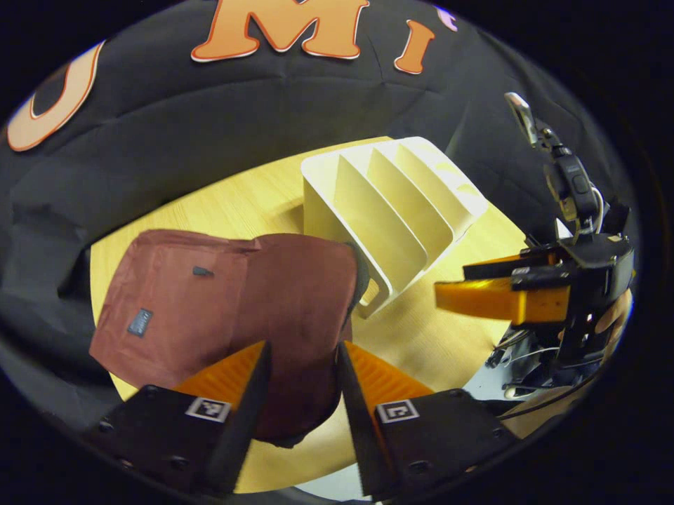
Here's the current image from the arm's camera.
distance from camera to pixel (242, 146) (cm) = 43.6
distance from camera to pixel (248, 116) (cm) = 36.3
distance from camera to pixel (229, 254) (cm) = 28.5
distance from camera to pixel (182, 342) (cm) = 21.4
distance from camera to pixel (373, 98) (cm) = 52.1
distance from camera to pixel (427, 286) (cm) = 41.1
